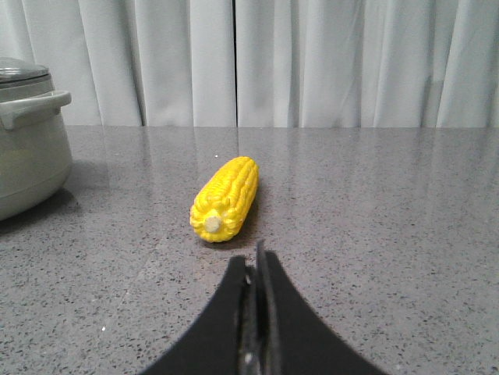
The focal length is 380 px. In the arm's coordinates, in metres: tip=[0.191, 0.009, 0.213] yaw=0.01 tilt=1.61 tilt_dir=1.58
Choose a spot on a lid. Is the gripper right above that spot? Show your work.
Lid: at (21, 73)
Spot straight below the gripper: below the image
Error right in the image ≈ -0.216 m
Error up in the image ≈ 0.282 m
Image right, in the arm's axes = (cos(yaw), sin(yaw)) = (cos(0.01), sin(0.01)) = (1.000, 0.010)
Image up, in the arm's axes = (-sin(yaw), cos(yaw)) = (-0.010, 1.000)
Move = error right · image right + error up · image up = -0.216 · (1.000, 0.010) + 0.282 · (-0.010, 1.000) = (-0.219, 0.280) m
New position = tip + move = (0.191, 0.009) + (-0.219, 0.280) = (-0.028, 0.289) m
Length of the move = √((-0.219)² + 0.280²) = 0.355 m
Lined up (within 0.02 m)? 0.355 ≥ 0.02, so no
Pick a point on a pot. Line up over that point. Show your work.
Pot: at (35, 152)
Spot straight below the gripper: below the image
Error right in the image ≈ -0.215 m
Error up in the image ≈ 0.270 m
Image right, in the arm's axes = (cos(yaw), sin(yaw)) = (cos(0.01), sin(0.01)) = (1.000, 0.010)
Image up, in the arm's axes = (-sin(yaw), cos(yaw)) = (-0.010, 1.000)
Move = error right · image right + error up · image up = -0.215 · (1.000, 0.010) + 0.270 · (-0.010, 1.000) = (-0.218, 0.268) m
New position = tip + move = (0.191, 0.009) + (-0.218, 0.268) = (-0.027, 0.277) m
Length of the move = √((-0.218)² + 0.268²) = 0.345 m
Lined up before moving (within 0.02 m)? 0.345 ≥ 0.02, so no
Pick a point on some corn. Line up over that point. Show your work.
Corn: at (222, 203)
Spot straight below the gripper: below the image
Error right in the image ≈ -0.027 m
Error up in the image ≈ 0.198 m
Image right, in the arm's axes = (cos(yaw), sin(yaw)) = (cos(0.01), sin(0.01)) = (1.000, 0.010)
Image up, in the arm's axes = (-sin(yaw), cos(yaw)) = (-0.010, 1.000)
Move = error right · image right + error up · image up = -0.027 · (1.000, 0.010) + 0.198 · (-0.010, 1.000) = (-0.029, 0.198) m
New position = tip + move = (0.191, 0.009) + (-0.029, 0.198) = (0.162, 0.207) m
Length of the move = √((-0.029)² + 0.198²) = 0.200 m
Lined up before moving (within 0.02 m)? 0.200 ≥ 0.02, so no
